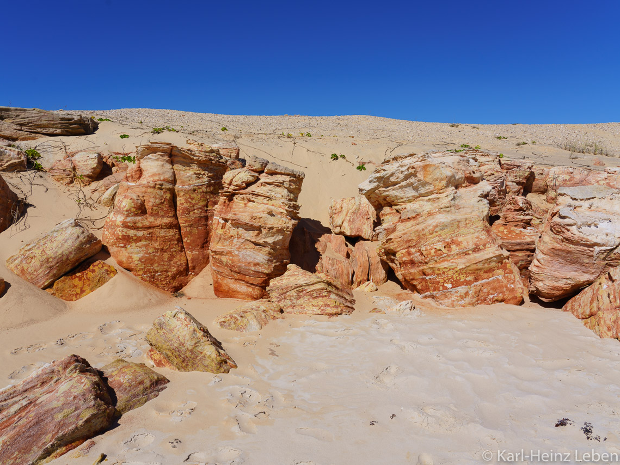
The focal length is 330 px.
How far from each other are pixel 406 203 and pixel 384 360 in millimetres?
3810

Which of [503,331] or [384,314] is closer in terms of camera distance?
[503,331]

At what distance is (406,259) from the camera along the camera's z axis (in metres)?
6.45

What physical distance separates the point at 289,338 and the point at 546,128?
32660 millimetres

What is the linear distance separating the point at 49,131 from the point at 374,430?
1271 cm

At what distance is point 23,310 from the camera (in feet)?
16.6

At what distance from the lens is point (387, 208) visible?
7.46 meters

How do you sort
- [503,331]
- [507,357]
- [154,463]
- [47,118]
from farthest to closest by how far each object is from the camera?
1. [47,118]
2. [503,331]
3. [507,357]
4. [154,463]

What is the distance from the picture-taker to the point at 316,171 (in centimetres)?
1301

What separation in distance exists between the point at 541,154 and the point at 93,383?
744 inches

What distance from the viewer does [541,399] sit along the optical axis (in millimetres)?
3235

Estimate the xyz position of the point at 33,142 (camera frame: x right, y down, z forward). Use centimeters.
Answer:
(-830, -269, 955)

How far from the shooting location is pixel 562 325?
4.95 meters

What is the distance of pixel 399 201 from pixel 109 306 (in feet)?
19.5

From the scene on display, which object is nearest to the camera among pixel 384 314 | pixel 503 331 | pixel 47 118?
pixel 503 331

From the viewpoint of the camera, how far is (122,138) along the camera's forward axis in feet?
37.3

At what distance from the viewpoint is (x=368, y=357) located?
167 inches

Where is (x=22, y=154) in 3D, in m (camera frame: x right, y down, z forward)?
(-6.91, -1.86, 7.64)

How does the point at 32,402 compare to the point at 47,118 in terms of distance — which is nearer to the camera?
the point at 32,402

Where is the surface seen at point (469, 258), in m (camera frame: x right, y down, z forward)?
(2.83, 0.46, 5.92)

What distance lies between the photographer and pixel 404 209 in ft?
22.7

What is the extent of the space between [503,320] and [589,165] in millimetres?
11272
